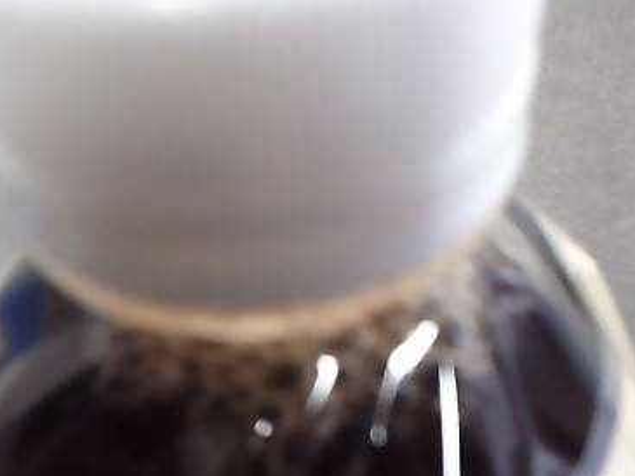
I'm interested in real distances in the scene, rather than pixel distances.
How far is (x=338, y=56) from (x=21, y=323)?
164 mm

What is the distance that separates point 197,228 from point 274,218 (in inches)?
1.05

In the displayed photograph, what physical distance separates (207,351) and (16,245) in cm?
15.6

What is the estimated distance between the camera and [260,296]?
0.845ft

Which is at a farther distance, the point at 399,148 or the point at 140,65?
the point at 399,148

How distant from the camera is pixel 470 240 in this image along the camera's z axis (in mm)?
298

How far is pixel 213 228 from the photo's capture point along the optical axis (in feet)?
0.881

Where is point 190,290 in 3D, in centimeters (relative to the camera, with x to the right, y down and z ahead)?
(-4.3, 1.8, 26.1)

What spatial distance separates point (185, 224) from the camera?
0.270 meters

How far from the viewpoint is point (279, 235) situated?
268mm

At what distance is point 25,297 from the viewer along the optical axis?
0.305m

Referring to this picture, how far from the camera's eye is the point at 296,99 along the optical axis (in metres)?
0.304

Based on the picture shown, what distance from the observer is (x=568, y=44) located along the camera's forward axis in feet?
1.505

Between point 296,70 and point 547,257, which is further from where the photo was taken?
point 547,257

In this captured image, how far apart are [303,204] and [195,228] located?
0.039 metres

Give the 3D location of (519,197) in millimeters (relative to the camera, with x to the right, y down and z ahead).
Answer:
(102, -21, 398)

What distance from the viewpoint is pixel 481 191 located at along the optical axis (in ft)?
1.079

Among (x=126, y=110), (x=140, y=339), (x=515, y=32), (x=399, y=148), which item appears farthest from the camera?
(x=515, y=32)

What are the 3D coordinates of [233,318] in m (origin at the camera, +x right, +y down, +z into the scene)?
(-0.026, 0.026, 0.246)

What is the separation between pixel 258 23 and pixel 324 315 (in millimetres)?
121

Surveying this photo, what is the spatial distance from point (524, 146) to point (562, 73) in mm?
67

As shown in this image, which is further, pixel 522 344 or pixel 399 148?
pixel 399 148

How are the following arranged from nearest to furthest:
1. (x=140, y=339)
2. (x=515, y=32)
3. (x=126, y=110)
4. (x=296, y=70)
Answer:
1. (x=140, y=339)
2. (x=126, y=110)
3. (x=296, y=70)
4. (x=515, y=32)
